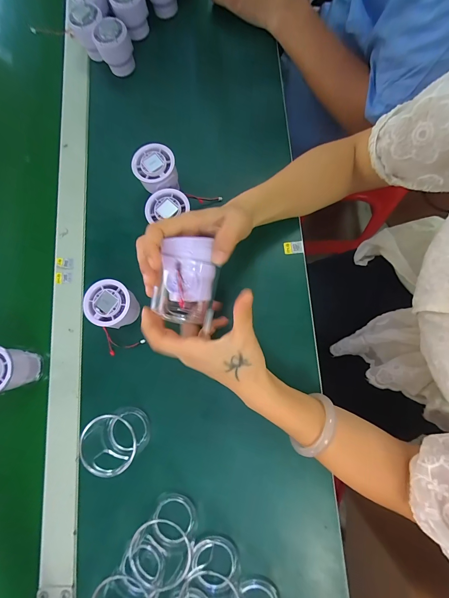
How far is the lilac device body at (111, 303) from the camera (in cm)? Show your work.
Edge pixels: (82, 304), (139, 304)
Actual size ~ 6.9 cm
Apparent size = 139 - 82 = 57 px
Focal length ~ 280 px
Depth = focal length * actual size / apparent size = 280 * 6.9 / 57 = 33.9 cm
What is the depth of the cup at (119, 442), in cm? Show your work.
Edge pixels: (116, 409), (116, 476)
Actual size ~ 7.4 cm
Apparent size = 476 - 409 = 67 px
Depth = focal length * actual size / apparent size = 280 * 7.4 / 67 = 30.9 cm
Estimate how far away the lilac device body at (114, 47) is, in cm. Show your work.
Edge pixels: (102, 18), (128, 75)
Actual size ~ 9.2 cm
Apparent size = sqrt((128 - 102)**2 + (75 - 18)**2) = 63 px
Depth = focal length * actual size / apparent size = 280 * 9.2 / 63 = 40.9 cm
